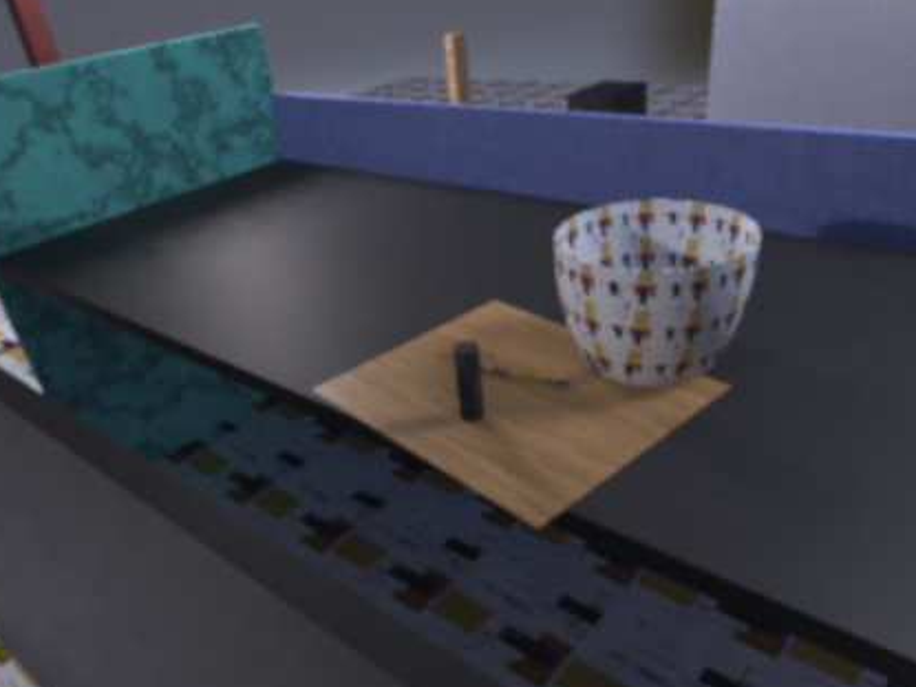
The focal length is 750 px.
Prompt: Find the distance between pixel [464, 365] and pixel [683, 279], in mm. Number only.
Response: 241

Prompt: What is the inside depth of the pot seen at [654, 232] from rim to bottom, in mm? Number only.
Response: 149

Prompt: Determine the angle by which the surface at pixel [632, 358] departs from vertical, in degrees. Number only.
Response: 17

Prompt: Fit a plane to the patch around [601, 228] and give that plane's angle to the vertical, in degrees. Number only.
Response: 3

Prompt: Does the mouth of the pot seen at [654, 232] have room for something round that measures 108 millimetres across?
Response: yes

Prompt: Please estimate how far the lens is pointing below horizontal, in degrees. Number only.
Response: 28

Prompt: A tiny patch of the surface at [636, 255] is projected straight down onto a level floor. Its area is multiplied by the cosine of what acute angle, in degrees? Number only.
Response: 81

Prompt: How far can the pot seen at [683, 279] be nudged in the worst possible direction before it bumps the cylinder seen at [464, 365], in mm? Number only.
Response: 127

